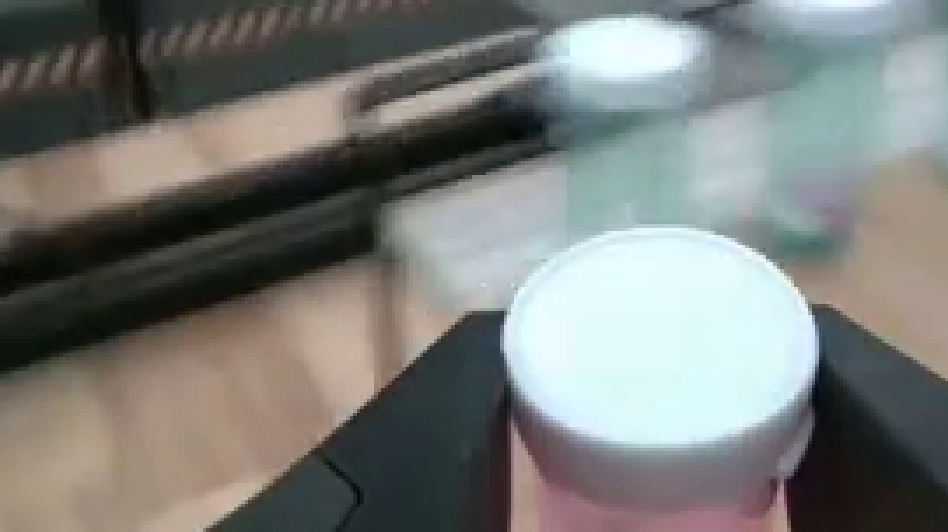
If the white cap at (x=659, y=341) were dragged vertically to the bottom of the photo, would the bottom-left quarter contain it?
no
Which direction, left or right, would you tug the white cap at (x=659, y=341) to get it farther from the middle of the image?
right
